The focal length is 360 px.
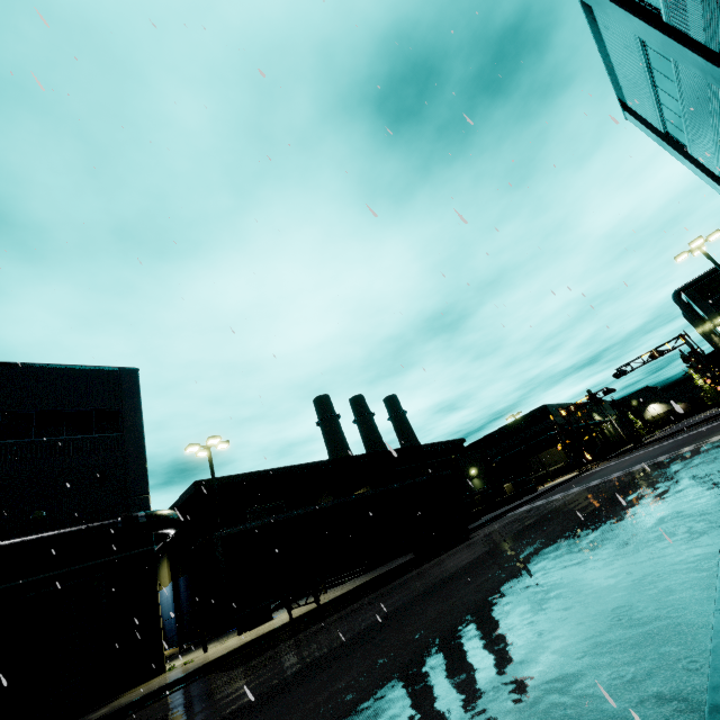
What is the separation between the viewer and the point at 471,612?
22.6ft

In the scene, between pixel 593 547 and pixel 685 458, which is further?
pixel 685 458

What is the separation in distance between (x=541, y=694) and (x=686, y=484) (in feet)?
35.4

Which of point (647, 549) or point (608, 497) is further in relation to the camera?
point (608, 497)

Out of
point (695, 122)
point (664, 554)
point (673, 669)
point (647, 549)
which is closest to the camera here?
point (673, 669)

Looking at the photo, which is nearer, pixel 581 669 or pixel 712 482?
pixel 581 669

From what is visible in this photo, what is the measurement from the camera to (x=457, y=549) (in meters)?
18.5

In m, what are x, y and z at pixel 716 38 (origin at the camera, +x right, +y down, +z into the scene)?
(8.88, -8.01, 8.98)

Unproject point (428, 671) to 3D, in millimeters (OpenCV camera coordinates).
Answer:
(953, 4357, 5043)

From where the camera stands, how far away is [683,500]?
889 cm

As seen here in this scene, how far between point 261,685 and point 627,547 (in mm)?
8187

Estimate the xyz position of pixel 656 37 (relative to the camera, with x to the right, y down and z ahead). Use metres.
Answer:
(8.72, -9.48, 10.59)

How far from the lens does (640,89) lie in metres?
14.9

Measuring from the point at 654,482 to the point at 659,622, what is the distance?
12935 mm

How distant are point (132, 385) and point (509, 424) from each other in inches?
2322

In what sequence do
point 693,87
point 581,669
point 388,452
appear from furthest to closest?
1. point 388,452
2. point 693,87
3. point 581,669

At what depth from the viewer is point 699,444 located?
20.7 m

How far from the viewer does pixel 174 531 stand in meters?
18.1

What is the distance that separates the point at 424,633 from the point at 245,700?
3968 millimetres

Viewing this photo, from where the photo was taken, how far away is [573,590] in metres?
5.85

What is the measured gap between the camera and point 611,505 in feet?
40.8

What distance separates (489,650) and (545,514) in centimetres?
1542

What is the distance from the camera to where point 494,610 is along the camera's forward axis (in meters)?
6.47
